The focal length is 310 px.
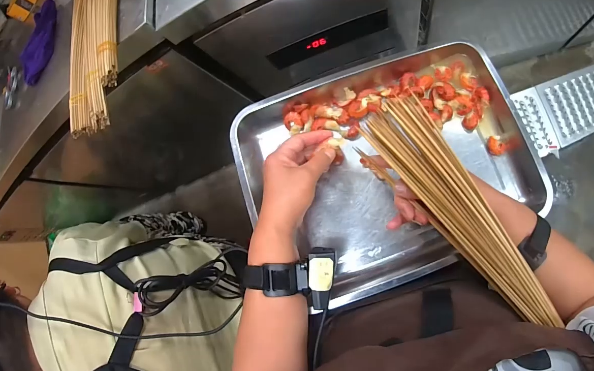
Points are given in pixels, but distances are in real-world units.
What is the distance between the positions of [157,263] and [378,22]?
54.7 centimetres

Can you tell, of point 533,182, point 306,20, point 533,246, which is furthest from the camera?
point 306,20

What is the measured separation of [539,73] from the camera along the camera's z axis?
33.03 inches

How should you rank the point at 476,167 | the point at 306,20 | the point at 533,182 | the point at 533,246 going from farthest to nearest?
the point at 306,20
the point at 476,167
the point at 533,182
the point at 533,246

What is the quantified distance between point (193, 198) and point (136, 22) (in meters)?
0.922

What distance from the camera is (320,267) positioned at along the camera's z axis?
335mm

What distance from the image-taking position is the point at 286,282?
323mm

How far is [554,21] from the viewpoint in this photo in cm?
76.8

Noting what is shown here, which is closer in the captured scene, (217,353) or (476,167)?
(476,167)

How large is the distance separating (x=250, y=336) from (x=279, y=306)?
0.047 metres

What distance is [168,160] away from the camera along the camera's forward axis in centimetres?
120.6

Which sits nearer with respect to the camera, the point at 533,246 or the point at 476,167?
the point at 533,246

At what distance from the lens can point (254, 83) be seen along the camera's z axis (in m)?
0.548

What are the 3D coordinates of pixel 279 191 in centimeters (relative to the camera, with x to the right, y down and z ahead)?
(-1.9, 0.7, 33.3)

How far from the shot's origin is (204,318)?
48.0cm

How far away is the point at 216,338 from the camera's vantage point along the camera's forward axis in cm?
48.0

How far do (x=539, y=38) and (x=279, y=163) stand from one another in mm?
1160

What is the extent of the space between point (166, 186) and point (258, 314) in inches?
43.61

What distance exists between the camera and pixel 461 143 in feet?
1.314

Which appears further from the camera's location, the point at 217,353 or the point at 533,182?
the point at 217,353

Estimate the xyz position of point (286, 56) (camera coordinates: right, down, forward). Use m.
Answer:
(-0.023, -0.216, 0.497)

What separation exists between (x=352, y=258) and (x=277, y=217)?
14.1 centimetres

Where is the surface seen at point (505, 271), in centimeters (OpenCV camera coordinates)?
(20.0, 8.9, 25.0)
